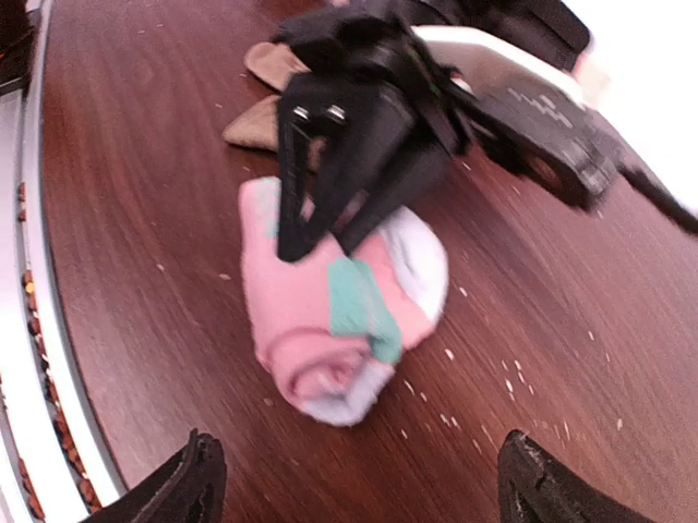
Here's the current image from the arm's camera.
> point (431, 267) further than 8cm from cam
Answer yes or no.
Yes.
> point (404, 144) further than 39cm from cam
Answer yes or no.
No.
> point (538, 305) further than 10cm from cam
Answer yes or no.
Yes.
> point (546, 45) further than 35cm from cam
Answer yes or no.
No.
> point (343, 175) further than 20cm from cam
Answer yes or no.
No.
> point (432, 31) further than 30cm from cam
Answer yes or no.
No.
